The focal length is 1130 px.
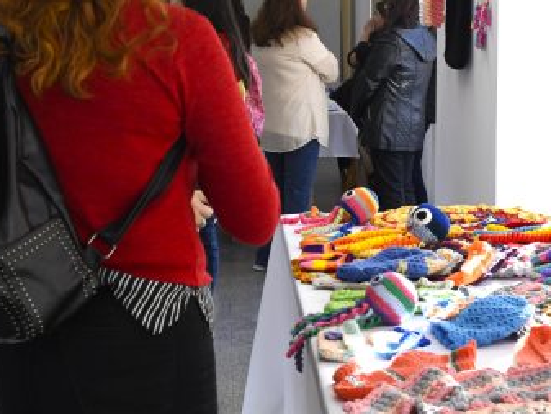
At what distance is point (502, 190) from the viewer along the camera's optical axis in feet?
12.8

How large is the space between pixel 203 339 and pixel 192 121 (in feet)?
0.92

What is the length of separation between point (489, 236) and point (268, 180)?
118 cm

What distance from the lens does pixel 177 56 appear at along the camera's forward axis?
1.27 m

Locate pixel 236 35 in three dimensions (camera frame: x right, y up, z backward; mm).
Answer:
(-127, 556, -3678)

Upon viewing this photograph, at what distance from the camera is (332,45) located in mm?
10969

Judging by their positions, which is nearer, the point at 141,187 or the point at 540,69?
the point at 141,187

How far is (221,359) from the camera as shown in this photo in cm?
411

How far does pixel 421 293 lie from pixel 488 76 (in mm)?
2063

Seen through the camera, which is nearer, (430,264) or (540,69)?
(430,264)

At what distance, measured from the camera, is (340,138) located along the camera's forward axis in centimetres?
643

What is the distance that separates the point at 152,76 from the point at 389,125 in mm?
4237

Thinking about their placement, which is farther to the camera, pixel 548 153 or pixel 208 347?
pixel 548 153

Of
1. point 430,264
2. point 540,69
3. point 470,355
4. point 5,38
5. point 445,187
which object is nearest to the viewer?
point 5,38

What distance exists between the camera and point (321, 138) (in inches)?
210

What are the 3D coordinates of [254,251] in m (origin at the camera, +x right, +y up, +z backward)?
(-0.11, -0.24, -6.15)

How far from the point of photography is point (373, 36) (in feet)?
18.4

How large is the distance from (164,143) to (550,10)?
9.21ft

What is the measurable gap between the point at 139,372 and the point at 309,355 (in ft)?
1.50

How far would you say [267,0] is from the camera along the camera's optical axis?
17.5 ft

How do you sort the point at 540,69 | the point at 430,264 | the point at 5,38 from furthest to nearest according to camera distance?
1. the point at 540,69
2. the point at 430,264
3. the point at 5,38

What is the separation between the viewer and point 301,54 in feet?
17.4

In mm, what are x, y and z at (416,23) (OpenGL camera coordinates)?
(692, 903, -5534)
